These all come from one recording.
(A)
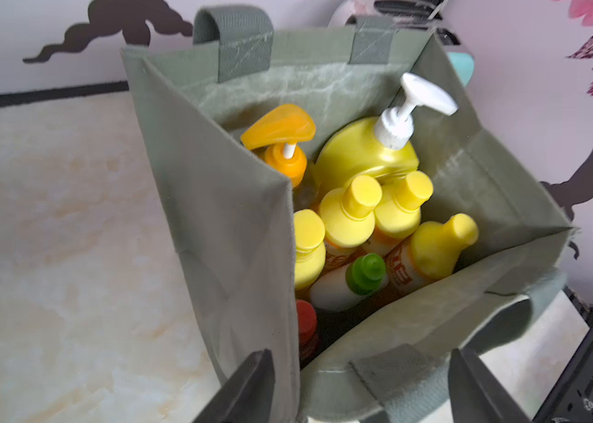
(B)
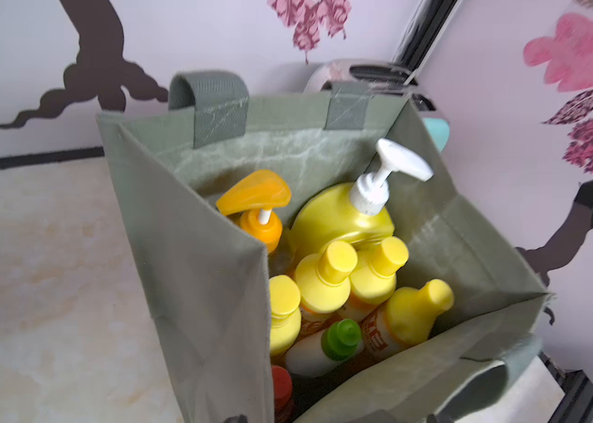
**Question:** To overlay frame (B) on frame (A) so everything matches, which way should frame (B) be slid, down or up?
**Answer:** up

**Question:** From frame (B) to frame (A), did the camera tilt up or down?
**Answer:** down

